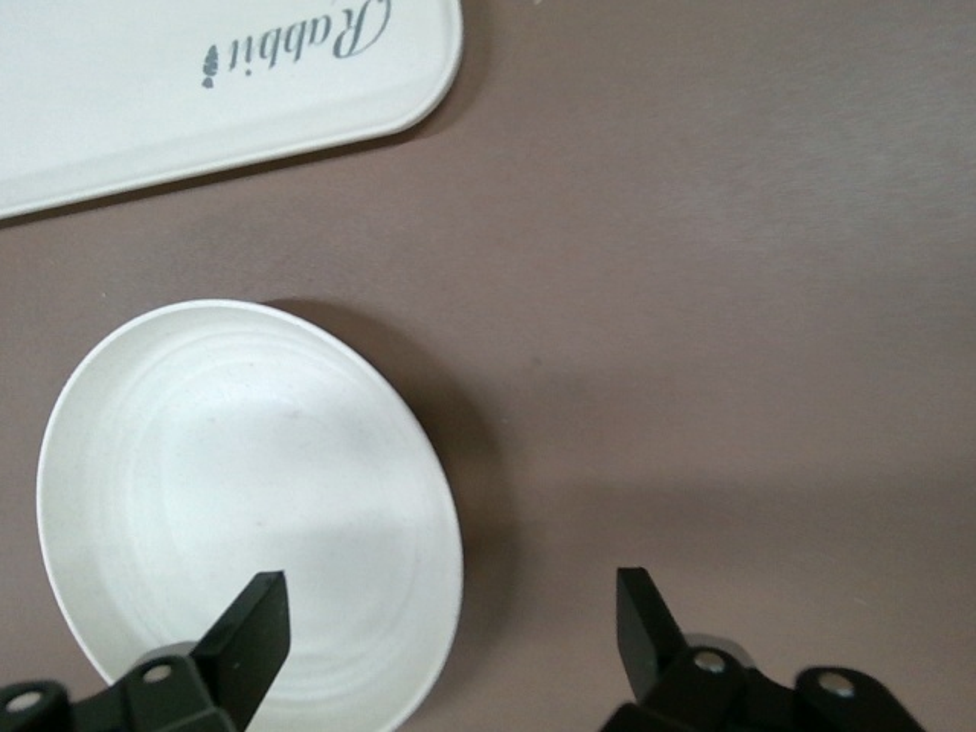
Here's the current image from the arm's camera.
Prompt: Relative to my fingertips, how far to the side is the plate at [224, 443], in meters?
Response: In the left-right direction, the plate at [224, 443] is displaced from the claw by 0.11 meters to the left.

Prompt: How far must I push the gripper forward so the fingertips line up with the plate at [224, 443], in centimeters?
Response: The approach-axis offset between the TCP and the plate at [224, 443] is 10 centimeters.

